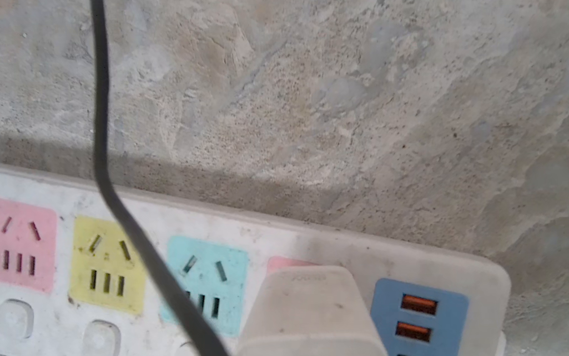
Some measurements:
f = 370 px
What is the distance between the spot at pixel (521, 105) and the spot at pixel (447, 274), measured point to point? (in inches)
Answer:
3.0 inches
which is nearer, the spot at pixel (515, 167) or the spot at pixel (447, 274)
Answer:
The spot at pixel (447, 274)
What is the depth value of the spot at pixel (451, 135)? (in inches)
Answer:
6.3 inches
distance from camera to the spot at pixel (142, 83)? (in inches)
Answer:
7.7 inches
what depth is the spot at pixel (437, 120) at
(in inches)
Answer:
6.4 inches
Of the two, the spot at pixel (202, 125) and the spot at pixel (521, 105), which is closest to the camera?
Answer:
The spot at pixel (521, 105)
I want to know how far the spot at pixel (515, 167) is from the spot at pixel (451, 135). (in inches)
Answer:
1.2 inches
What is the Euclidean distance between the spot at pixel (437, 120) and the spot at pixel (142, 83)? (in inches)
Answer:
5.3 inches
